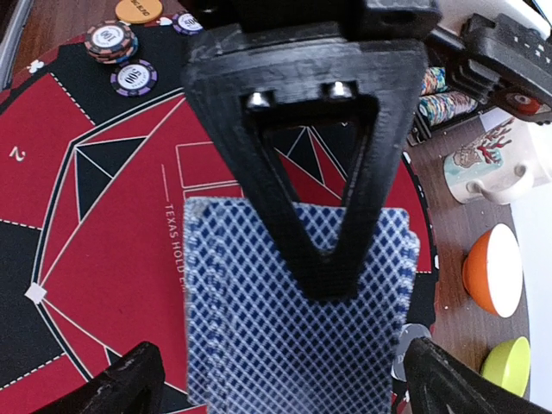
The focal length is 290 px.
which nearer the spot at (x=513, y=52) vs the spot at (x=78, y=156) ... spot at (x=513, y=52)
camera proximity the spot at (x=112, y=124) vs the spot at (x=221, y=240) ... spot at (x=221, y=240)
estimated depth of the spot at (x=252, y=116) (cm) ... 8
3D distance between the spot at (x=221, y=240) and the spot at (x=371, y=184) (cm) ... 5
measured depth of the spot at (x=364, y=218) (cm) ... 8
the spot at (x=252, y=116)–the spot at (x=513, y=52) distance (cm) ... 9
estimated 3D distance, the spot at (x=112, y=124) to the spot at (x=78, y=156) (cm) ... 4
